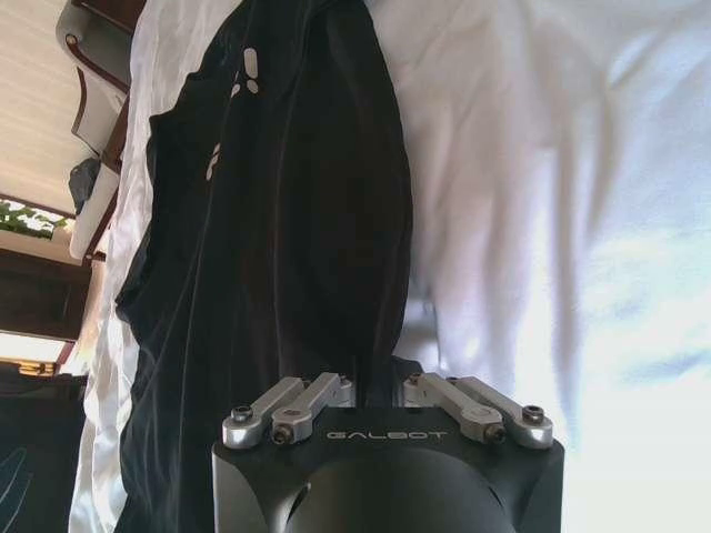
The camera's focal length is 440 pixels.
What is the depth value of pixel column 193, row 147?

Approx. 22.6in

Work out how far pixel column 18, row 293 is from the camera's viewpoint.

Approx. 168.5in

Need the camera-distance difference: pixel column 246, row 205 minus pixel column 643, row 231.

Approx. 8.7in

How far does pixel column 643, row 231 sit from pixel column 684, row 303?

Approx. 1.2in

